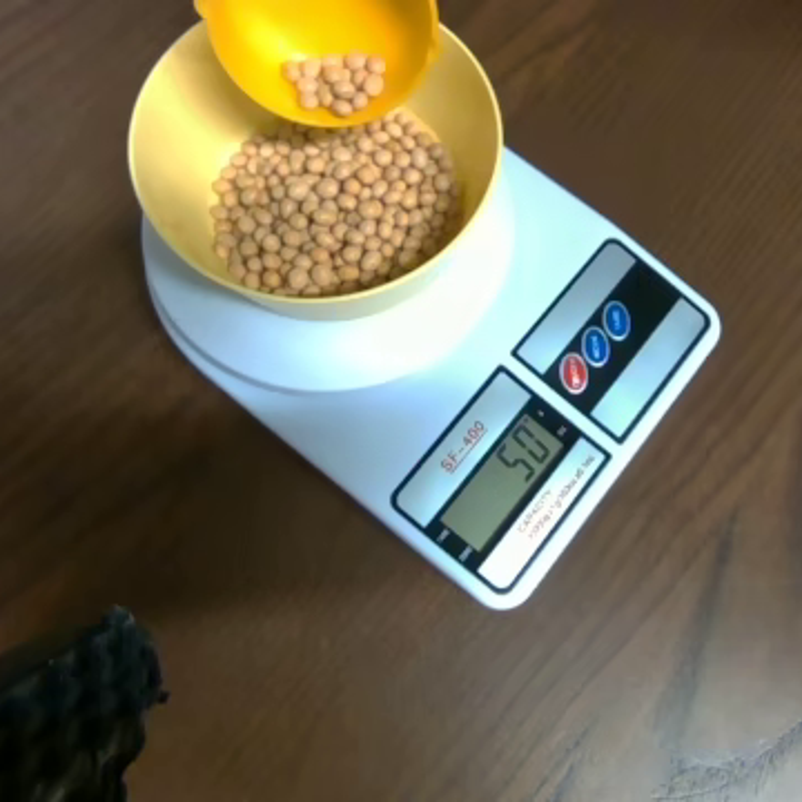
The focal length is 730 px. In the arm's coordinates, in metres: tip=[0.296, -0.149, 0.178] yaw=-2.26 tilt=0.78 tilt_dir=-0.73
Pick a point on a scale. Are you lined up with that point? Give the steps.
Scale: pixel (364, 419)
Going straight down, the gripper lands at: (470, 651)
Gap right in the picture: about -0.041 m
Gap up in the picture: about 0.081 m
Picture right, in the arm's axes = (cos(yaw), sin(yaw)) = (cos(-2.26), sin(-2.26)) = (-0.636, -0.772)
Picture up, in the arm's axes = (-sin(yaw), cos(yaw)) = (0.772, -0.636)
Move = gap right * picture right + gap up * picture up = -0.041 * (-0.636, -0.772) + 0.081 * (0.772, -0.636) = (0.089, -0.020) m
Goal = tip + move = (0.296, -0.149) + (0.089, -0.020) = (0.385, -0.169) m
Length of the move = sqrt(0.089^2 + (-0.020)^2) = 0.091 m
Lined up (within 0.02 m)? 0.091 >= 0.02, so no
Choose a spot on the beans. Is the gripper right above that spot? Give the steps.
Beans: pixel (326, 212)
Going straight down, the gripper lands at: (470, 651)
Gap right in the picture: about -0.056 m
Gap up in the picture: about 0.148 m
Picture right, in the arm's axes = (cos(yaw), sin(yaw)) = (cos(-2.26), sin(-2.26)) = (-0.636, -0.772)
Picture up, in the arm's axes = (-sin(yaw), cos(yaw)) = (0.772, -0.636)
Move = gap right * picture right + gap up * picture up = -0.056 * (-0.636, -0.772) + 0.148 * (0.772, -0.636) = (0.150, -0.051) m
Goal = tip + move = (0.296, -0.149) + (0.150, -0.051) = (0.446, -0.200) m
Length of the move = sqrt(0.150^2 + (-0.051)^2) = 0.158 m
Lined up (within 0.02 m)? 0.158 >= 0.02, so no
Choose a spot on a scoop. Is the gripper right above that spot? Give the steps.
Scoop: pixel (315, 54)
Going straight down, the gripper lands at: (470, 651)
Gap right in the picture: about -0.062 m
Gap up in the picture: about 0.204 m
Picture right, in the arm's axes = (cos(yaw), sin(yaw)) = (cos(-2.26), sin(-2.26)) = (-0.636, -0.772)
Picture up, in the arm's axes = (-sin(yaw), cos(yaw)) = (0.772, -0.636)
Move = gap right * picture right + gap up * picture up = -0.062 * (-0.636, -0.772) + 0.204 * (0.772, -0.636) = (0.197, -0.082) m
Goal = tip + move = (0.296, -0.149) + (0.197, -0.082) = (0.493, -0.231) m
Length of the move = sqrt(0.197^2 + (-0.082)^2) = 0.213 m
Lined up (within 0.02 m)? 0.213 >= 0.02, so no
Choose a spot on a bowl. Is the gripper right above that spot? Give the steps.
Bowl: pixel (475, 163)
Going straight down, the gripper lands at: (470, 651)
Gap right in the picture: about -0.003 m
Gap up in the picture: about 0.163 m
Picture right, in the arm's axes = (cos(yaw), sin(yaw)) = (cos(-2.26), sin(-2.26)) = (-0.636, -0.772)
Picture up, in the arm's axes = (-sin(yaw), cos(yaw)) = (0.772, -0.636)
Move = gap right * picture right + gap up * picture up = -0.003 * (-0.636, -0.772) + 0.163 * (0.772, -0.636) = (0.128, -0.101) m
Goal = tip + move = (0.296, -0.149) + (0.128, -0.101) = (0.424, -0.250) m
Length of the move = sqrt(0.128^2 + (-0.101)^2) = 0.163 m
Lined up (within 0.02 m)? 0.163 >= 0.02, so no
